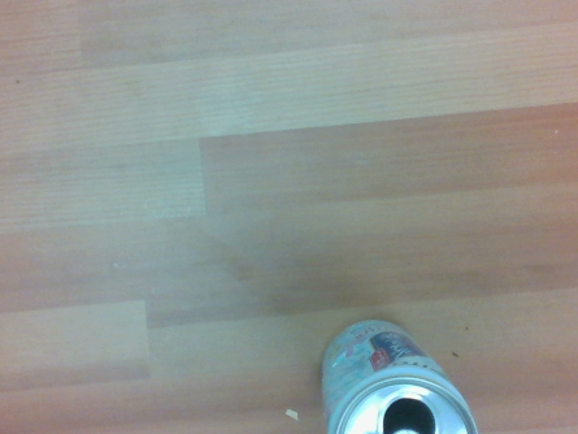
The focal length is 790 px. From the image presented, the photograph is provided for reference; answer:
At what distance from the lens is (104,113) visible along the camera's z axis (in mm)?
434

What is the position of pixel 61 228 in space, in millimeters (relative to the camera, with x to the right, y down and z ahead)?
(-126, 6, 435)

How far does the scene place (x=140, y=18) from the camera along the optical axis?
17.10 inches

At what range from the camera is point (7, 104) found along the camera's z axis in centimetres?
43.4

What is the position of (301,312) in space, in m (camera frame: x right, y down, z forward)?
(0.007, 0.053, 0.436)

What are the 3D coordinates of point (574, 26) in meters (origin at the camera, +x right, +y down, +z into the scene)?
(0.157, -0.105, 0.437)

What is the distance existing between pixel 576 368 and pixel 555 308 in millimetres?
34

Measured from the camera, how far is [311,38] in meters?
0.436

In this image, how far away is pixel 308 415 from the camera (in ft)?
1.437

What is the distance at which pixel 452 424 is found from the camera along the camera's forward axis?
0.978 feet

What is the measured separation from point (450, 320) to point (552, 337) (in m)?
0.055

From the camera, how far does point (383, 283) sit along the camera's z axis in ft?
1.431

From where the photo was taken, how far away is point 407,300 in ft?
1.432

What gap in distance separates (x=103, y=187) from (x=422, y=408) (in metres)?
0.222

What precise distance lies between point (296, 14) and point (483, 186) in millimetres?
140

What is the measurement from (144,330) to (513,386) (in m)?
0.203

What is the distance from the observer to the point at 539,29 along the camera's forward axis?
1.433 ft

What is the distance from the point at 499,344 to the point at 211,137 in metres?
0.194
